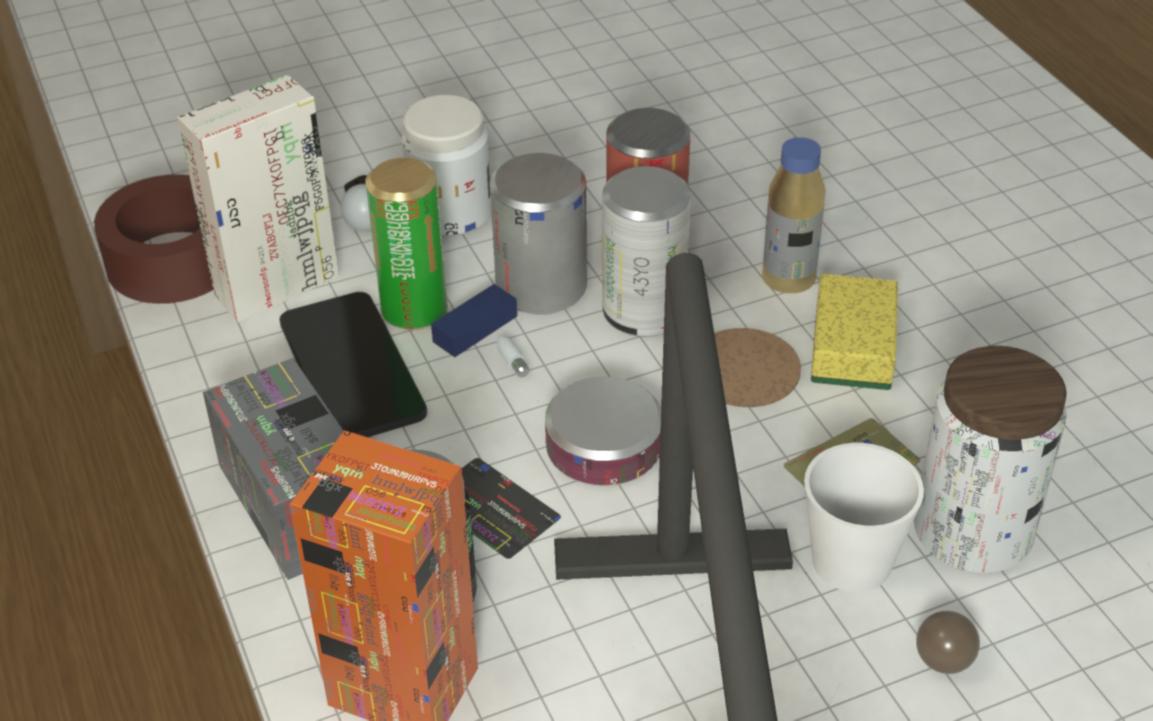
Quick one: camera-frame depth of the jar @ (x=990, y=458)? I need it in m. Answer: approx. 1.04 m
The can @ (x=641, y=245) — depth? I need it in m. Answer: approx. 1.23 m
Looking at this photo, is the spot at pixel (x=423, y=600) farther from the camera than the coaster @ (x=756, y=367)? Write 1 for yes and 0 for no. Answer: 0
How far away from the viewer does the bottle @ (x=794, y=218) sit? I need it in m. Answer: approx. 1.28 m
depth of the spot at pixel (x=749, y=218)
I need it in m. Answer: approx. 1.41 m
